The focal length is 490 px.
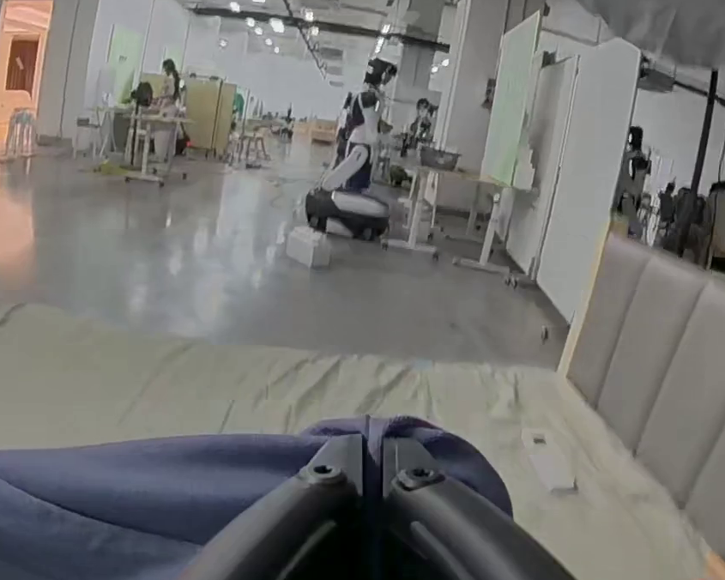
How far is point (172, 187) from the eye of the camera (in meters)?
4.884

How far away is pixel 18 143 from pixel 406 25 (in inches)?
222.62

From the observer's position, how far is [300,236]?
3.228 meters

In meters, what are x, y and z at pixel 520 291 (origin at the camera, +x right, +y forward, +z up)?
(1.141, 3.412, -0.023)

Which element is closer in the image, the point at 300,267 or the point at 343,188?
the point at 300,267

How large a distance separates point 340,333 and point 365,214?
1.764m

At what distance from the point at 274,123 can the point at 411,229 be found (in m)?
3.314

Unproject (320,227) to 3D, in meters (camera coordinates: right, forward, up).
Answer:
(-0.350, 4.003, 0.513)

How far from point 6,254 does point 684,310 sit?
3.232m

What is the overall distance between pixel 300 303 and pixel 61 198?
2.759 m

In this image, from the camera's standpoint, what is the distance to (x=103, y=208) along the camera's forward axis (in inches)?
147.01

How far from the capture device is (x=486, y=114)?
5.377m

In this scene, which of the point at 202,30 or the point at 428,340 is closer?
the point at 428,340

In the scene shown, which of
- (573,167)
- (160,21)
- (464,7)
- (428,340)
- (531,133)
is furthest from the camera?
(160,21)

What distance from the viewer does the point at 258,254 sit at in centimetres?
328.3

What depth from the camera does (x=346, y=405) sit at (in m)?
0.832

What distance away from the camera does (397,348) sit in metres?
2.273

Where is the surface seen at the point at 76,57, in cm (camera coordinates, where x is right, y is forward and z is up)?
(-395.7, 539.6, 306.6)

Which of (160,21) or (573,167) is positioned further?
(160,21)

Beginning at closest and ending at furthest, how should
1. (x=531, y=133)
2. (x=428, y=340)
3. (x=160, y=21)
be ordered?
(x=428, y=340)
(x=531, y=133)
(x=160, y=21)

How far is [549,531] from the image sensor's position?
0.584 metres

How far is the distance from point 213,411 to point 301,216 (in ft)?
12.821

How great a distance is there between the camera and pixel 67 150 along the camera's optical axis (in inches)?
225.59
